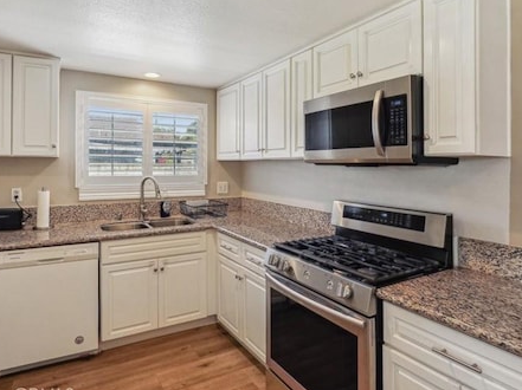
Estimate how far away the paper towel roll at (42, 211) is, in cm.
276.6
